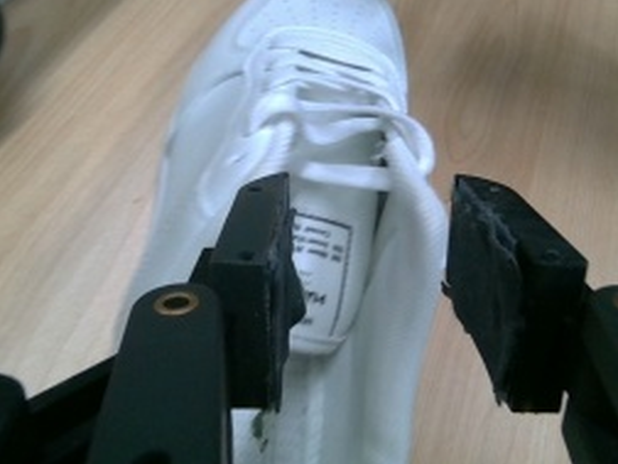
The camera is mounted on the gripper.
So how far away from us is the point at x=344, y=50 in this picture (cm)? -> about 20.9 cm
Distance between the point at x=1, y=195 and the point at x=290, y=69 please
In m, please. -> about 0.130 m
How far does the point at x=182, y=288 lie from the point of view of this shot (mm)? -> about 76 mm
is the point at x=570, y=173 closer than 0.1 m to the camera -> nope
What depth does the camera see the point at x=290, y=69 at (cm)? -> about 19.2 cm
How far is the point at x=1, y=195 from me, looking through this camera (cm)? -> about 21.8 cm
